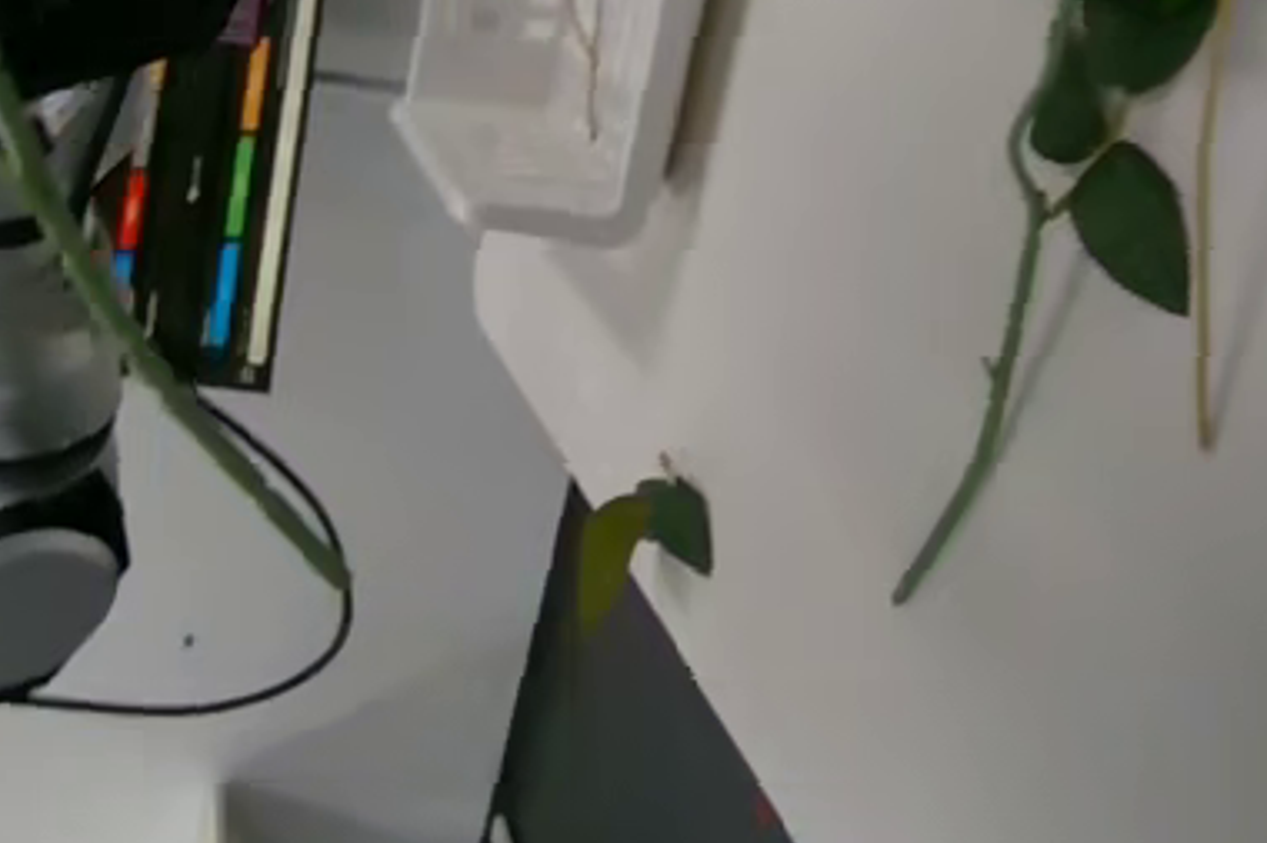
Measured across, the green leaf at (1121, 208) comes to 0.03 m.
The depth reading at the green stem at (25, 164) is 0.24 m.
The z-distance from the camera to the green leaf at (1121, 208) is 0.38 m.
